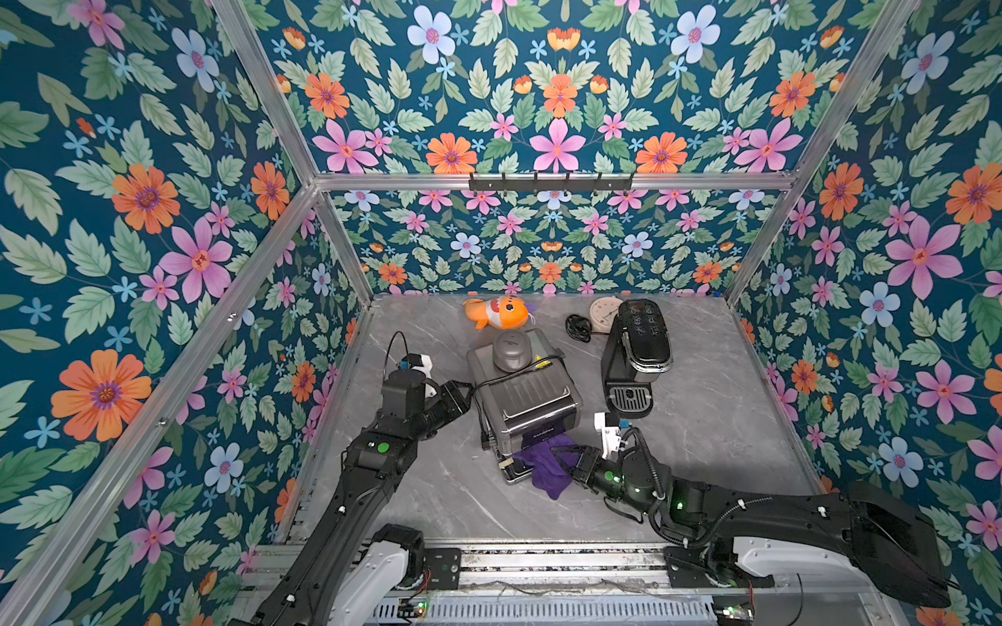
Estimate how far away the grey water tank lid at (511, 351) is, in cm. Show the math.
Actual size ≈ 8.3 cm
Opposite edges: (511, 329), (511, 373)
Apparent size = 373 - 329 = 44 px
Focal length ≈ 380 px
Depth = focal length × actual size / apparent size = 380 × 8.3 / 44 = 71.7 cm
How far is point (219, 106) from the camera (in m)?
0.694
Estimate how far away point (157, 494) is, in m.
0.581
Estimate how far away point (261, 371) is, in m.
0.808
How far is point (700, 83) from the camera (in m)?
0.792
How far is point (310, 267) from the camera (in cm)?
98.3
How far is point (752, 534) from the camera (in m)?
0.537
